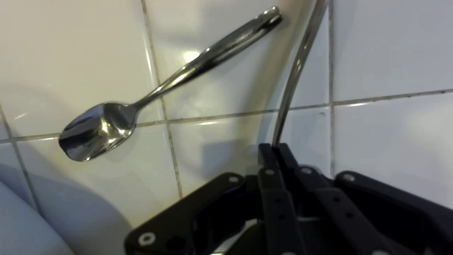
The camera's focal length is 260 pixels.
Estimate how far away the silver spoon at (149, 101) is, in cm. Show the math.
Physical span ≈ 14.0 cm
Edges: (63, 150), (251, 45)
Span in the image = √((251 - 63)² + (150 - 45)²) = 215 px
Distance from the camera = focal length · physical span / span in the image = 260 · 14.0 / 215 = 16.9 cm
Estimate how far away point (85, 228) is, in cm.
21.2
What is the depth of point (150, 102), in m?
0.179
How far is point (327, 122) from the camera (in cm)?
18.2
